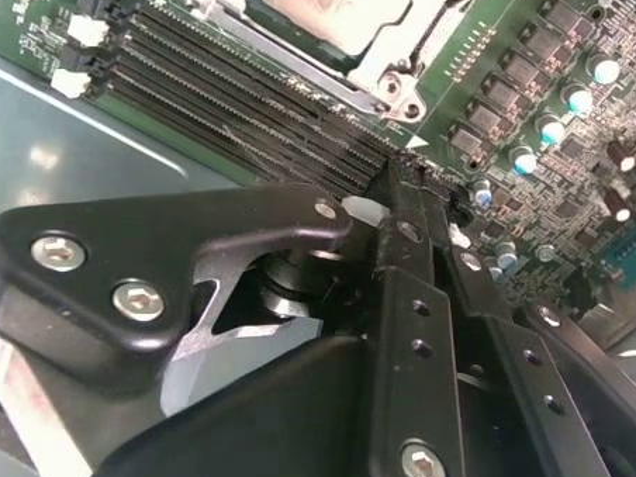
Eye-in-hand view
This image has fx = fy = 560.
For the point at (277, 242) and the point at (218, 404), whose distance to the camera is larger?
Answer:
The point at (277, 242).
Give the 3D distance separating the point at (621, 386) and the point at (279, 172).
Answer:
149mm.
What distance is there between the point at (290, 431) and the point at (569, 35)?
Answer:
166mm.
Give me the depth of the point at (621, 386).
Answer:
99mm.
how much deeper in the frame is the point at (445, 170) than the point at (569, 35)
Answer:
34mm.
